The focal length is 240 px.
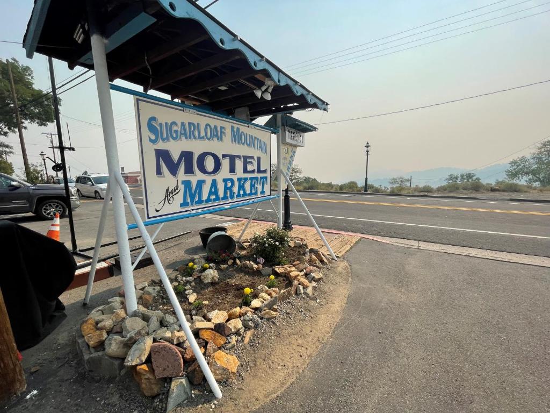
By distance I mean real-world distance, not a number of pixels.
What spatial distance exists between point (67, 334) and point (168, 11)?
10.0 feet

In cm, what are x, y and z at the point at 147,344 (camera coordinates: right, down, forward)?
(-98, 106, 182)

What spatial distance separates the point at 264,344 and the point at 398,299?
1.86 meters

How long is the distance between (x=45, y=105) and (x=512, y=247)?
112 feet

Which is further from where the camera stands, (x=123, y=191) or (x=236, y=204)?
(x=236, y=204)

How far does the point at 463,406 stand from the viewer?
163 cm

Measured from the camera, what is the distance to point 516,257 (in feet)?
14.1

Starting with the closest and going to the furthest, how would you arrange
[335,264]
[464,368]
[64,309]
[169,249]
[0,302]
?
[0,302] < [464,368] < [64,309] < [335,264] < [169,249]

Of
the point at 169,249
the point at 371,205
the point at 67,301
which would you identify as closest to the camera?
the point at 67,301

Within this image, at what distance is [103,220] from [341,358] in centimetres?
282

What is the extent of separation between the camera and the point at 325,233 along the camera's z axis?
20.2ft

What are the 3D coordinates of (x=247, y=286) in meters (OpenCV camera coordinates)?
(-0.36, 1.06, 3.12)

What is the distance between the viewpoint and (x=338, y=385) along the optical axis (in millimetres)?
1824

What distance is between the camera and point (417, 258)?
4.35 metres

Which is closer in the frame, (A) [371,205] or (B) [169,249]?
(B) [169,249]

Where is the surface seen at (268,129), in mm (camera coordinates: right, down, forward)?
(-118, -1351, 4148)

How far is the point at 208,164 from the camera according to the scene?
3.02m

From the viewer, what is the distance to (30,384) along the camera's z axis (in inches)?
71.8

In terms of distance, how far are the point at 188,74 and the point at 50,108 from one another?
103ft

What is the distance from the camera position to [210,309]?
8.47 ft

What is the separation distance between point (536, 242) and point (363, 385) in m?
6.06

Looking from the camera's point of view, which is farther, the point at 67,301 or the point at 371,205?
the point at 371,205

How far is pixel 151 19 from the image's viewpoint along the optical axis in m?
1.85
